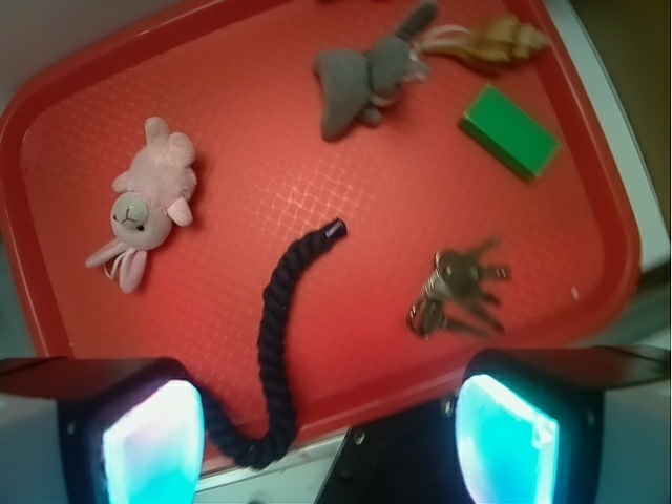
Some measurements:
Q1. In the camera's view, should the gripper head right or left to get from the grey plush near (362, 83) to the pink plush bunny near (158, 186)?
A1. left

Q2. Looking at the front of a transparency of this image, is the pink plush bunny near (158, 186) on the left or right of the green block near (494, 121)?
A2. left

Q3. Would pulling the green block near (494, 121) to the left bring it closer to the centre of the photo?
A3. yes

